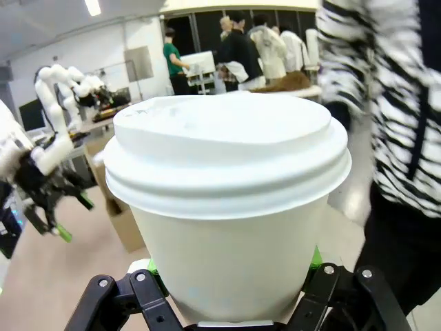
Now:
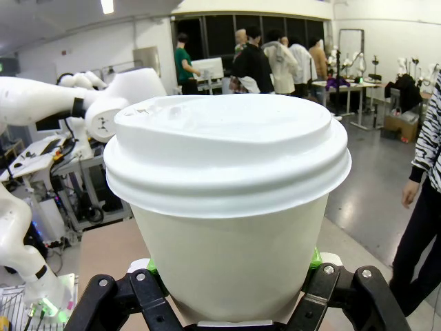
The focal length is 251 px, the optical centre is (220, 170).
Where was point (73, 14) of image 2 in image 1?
[60, 17]
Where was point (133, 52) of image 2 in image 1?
[124, 53]
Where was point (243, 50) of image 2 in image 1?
[228, 36]
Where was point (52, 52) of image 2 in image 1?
[44, 58]
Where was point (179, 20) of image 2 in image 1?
[169, 18]
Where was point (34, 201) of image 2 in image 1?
[17, 198]
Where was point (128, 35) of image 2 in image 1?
[118, 37]
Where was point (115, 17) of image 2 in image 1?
[104, 19]
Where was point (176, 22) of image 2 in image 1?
[165, 21]
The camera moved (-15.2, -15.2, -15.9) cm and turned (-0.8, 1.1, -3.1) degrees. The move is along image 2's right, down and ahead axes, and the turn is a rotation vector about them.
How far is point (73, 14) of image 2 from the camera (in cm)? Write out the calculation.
Same point in image 1: (60, 17)
Lens distortion: too large to triangulate
Estimated depth ≈ 334.0 cm
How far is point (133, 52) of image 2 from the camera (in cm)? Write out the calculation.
Same point in image 1: (124, 53)
Lens distortion: too large to triangulate
Estimated depth ≈ 530.1 cm
